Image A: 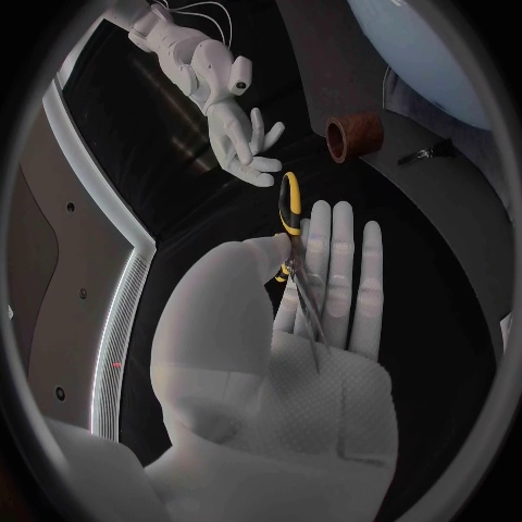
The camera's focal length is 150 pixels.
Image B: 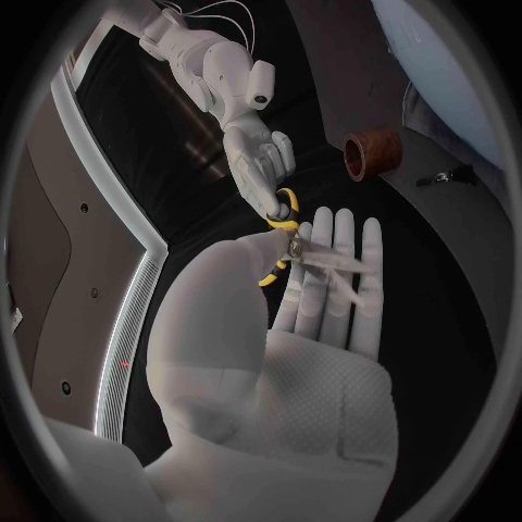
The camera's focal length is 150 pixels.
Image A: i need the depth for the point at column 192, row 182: Approximately 110.0 cm.
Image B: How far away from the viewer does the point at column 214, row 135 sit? Approximately 89.4 cm.
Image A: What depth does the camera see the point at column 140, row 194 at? Approximately 107.4 cm.
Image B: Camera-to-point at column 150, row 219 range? Approximately 130.0 cm.
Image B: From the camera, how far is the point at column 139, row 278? Approximately 113.4 cm.
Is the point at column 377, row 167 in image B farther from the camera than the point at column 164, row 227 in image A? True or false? False.
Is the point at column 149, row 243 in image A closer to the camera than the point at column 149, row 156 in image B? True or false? False.
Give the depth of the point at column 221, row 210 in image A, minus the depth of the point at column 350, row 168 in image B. 81.6 cm.
